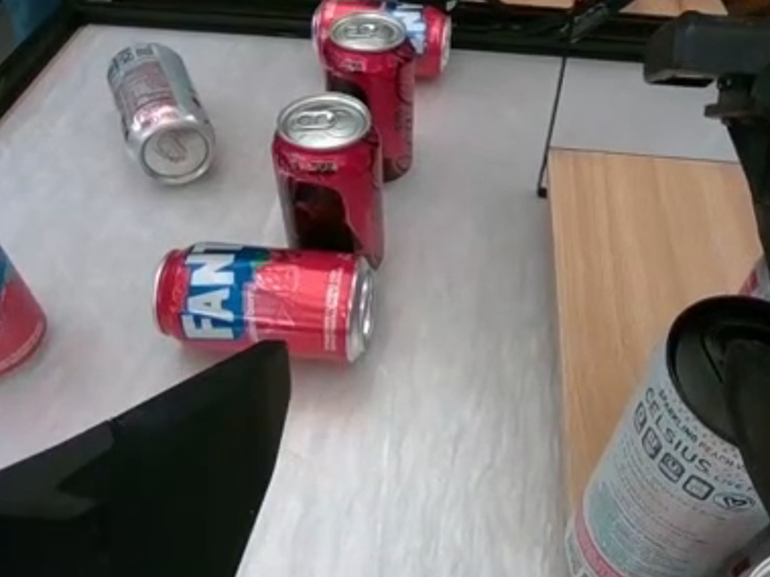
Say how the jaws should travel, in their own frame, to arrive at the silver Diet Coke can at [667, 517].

6.3 centimetres to the right, 9.7 centimetres down and 7.3 centimetres forward

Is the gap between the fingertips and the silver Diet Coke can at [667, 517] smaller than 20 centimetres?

yes

